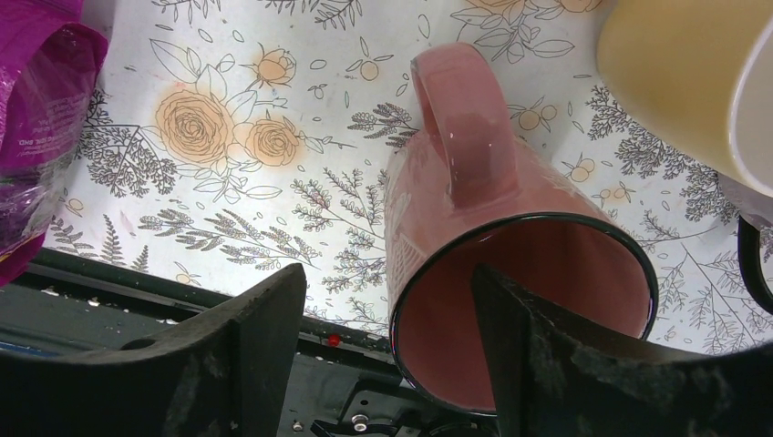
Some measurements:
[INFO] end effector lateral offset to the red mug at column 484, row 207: Right by 2.6 cm.
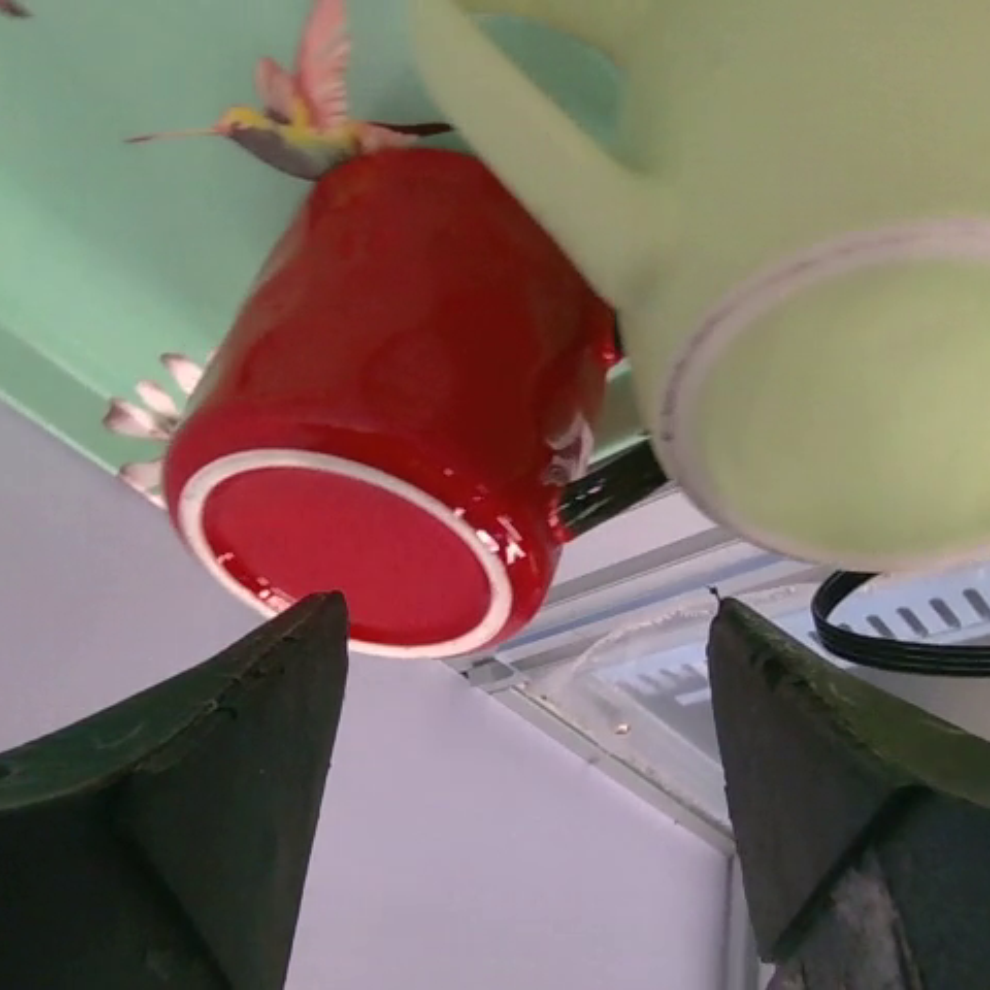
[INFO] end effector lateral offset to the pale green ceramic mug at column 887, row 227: Right by 3.6 cm.
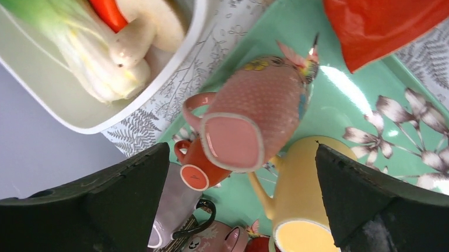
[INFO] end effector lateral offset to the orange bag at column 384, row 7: Right by 10.1 cm.
